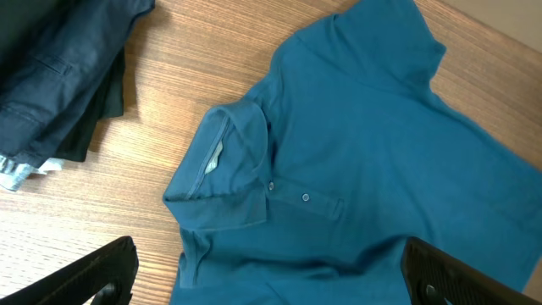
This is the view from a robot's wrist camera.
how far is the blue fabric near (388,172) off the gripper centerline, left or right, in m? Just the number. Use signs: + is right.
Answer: 0.195
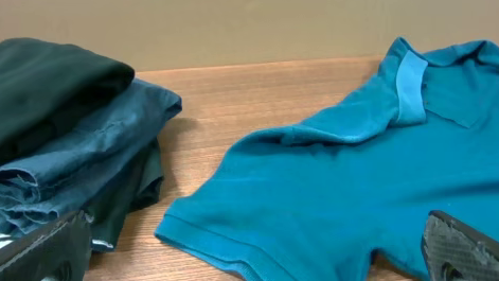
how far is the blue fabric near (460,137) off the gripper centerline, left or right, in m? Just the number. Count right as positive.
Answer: 0.238
